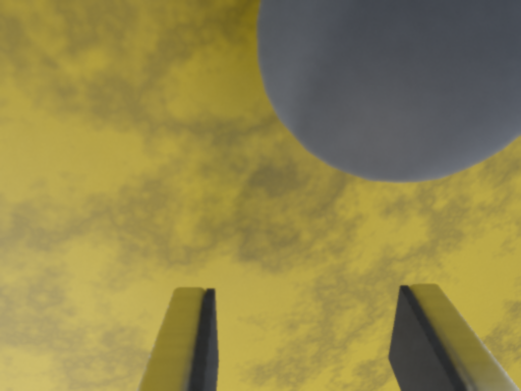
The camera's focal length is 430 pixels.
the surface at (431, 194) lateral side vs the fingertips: Right
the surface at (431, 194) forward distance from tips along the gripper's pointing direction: 26 millimetres
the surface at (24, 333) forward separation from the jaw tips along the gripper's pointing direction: 6 millimetres
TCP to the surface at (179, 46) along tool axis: 10 millimetres
